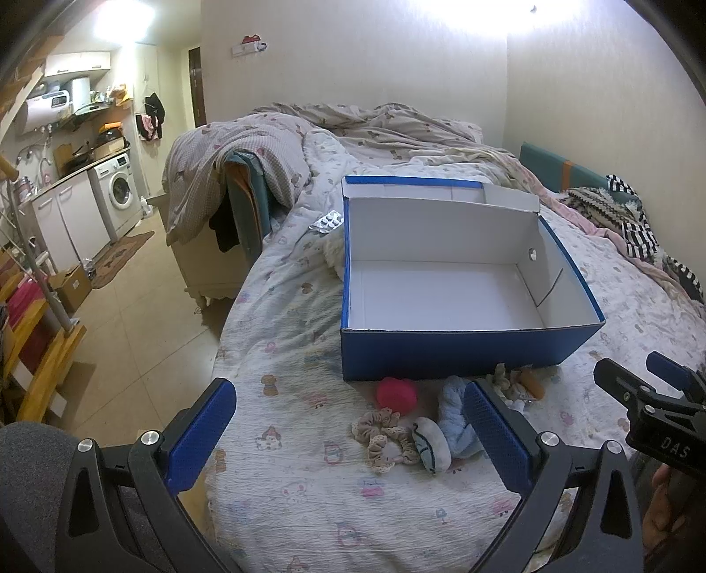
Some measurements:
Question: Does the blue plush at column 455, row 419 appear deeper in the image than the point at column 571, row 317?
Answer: no

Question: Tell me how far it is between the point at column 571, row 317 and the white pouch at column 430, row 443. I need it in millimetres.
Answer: approximately 278 mm

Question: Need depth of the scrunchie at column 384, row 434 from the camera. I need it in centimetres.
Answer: approximately 26.8 cm

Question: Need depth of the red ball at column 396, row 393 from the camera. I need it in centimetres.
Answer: approximately 27.7 cm

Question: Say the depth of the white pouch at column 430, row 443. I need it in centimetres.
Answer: approximately 23.0 cm

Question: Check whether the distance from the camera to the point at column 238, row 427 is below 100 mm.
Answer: no

